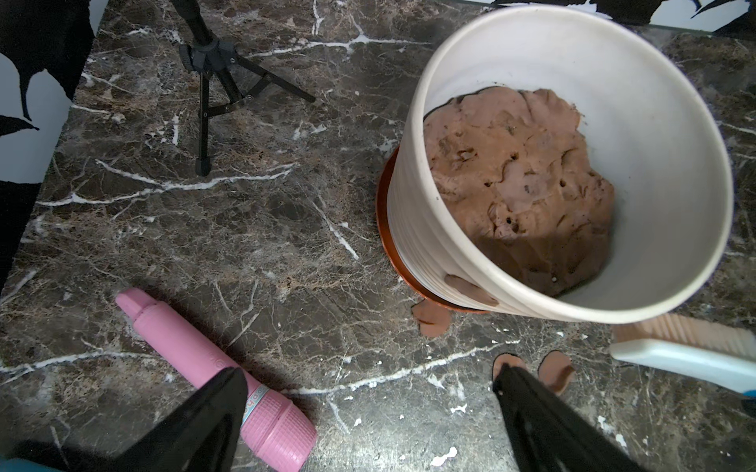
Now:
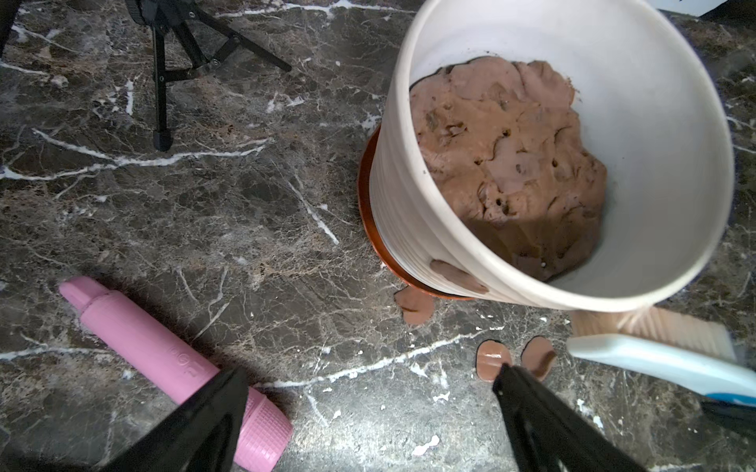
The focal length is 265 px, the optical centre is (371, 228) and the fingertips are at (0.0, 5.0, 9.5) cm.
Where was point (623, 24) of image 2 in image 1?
[619, 57]
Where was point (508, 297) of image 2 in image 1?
[519, 310]
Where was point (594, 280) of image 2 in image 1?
[604, 294]
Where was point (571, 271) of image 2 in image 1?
[582, 286]
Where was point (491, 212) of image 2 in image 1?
[501, 230]
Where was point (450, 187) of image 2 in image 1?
[462, 207]
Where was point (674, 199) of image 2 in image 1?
[679, 217]
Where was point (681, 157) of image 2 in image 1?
[685, 177]
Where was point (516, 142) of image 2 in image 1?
[524, 165]
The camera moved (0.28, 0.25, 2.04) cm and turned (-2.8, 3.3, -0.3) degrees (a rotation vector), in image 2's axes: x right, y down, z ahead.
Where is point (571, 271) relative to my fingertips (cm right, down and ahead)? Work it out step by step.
In image 1: (582, 286)
Lens distortion: small
With the camera's turn undone = (582, 286) rotated by (2.8, -3.3, 0.3) degrees = (556, 271)
Disparity in x = 556 - 571 = -15 px
Pixels from centre = 556 - 371 = 185 px
Depth = (focal length * move right - pixels from centre * move ahead) / disparity = (265 * 0.28 - 185 * 2.04) / (-15) = (74.2 - 377.4) / (-15) = -303.2 / (-15) = 20.2 cm
Right of the camera ≈ 15.3 cm
Down from the camera ≈ 3.1 cm
From the fingertips = (right, down, depth) - fingertips = (15.3, 3.1, 20.2) - (0.0, 5.0, 9.5) = (15.3, -1.9, 10.7) cm
Would closing now pinch that exact spot? no
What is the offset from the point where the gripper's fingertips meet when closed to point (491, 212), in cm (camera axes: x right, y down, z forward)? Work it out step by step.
In image 1: (501, 230)
Lens distortion: small
With the camera's turn undone = (501, 230) rotated by (2.8, -3.3, 0.3) degrees = (483, 218)
Disparity in x = 483 - 491 = -8 px, too small to triangulate
Depth ≈ 19.2 cm
Right of the camera = (x - centre x) * depth / focal length = (491 - 371) * 19.2 / 265 = 8.7 cm
Down from the camera = (y - centre y) * depth / focal length = (212 - 228) * 19.2 / 265 = -1.2 cm
From the fingertips = (right, down, depth) - fingertips = (8.7, -1.2, 19.2) - (0.0, 5.0, 9.5) = (8.7, -6.2, 9.7) cm
Would closing now pinch that exact spot? no
